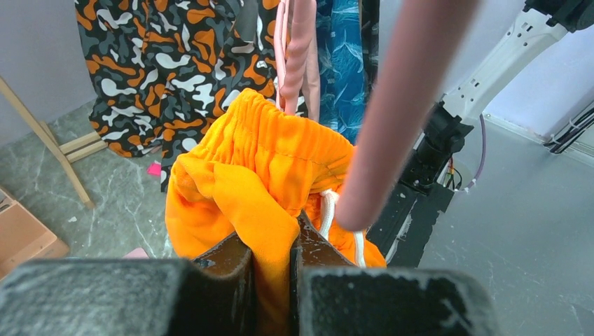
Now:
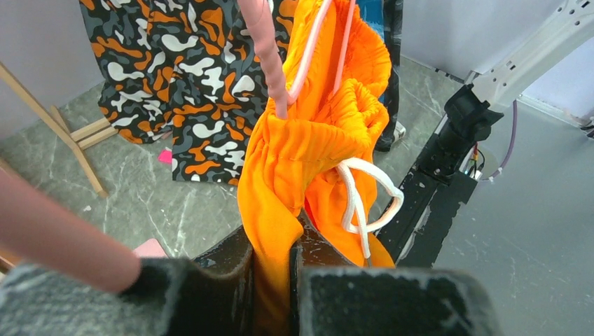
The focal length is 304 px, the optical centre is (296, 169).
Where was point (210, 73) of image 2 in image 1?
[201, 89]
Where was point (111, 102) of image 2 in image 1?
[102, 117]
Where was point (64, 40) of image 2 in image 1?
[59, 59]
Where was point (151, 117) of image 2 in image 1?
[141, 132]
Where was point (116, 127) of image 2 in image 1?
[106, 141]
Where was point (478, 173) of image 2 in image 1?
[456, 187]
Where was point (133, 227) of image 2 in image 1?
[119, 237]
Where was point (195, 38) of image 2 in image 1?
[187, 57]
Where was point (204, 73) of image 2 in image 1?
[196, 89]
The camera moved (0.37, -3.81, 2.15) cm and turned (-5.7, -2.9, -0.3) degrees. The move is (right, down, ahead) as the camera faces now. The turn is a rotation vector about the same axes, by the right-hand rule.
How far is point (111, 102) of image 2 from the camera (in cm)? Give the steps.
In image 1: (102, 117)
Lens distortion: small
With the camera's turn undone = (102, 117) rotated by (5.7, 2.9, 0.3) degrees = (119, 86)
Shift in y = 86 − 102 = -16 px
Pixels from centre = 86 − 169 = -83 px
Depth = (focal length × move down − pixels from centre × move ahead) ÷ shift = (304 × (-3.81) − (-83) × 2.15) ÷ (-16) = (-1158.24 − (-178.45)) ÷ (-16) = -979.79 ÷ (-16) = 61.2 cm
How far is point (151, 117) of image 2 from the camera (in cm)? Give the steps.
In image 1: (141, 132)
Lens distortion: small
With the camera's turn undone = (141, 132) rotated by (5.7, 2.9, 0.3) degrees = (158, 101)
Shift in y = 101 − 117 = -16 px
Pixels from centre = 101 − 169 = -68 px
Depth = (focal length × move down − pixels from centre × move ahead) ÷ shift = (304 × (-3.81) − (-68) × 2.15) ÷ (-16) = (-1158.24 − (-146.2)) ÷ (-16) = -1012.04 ÷ (-16) = 63.3 cm
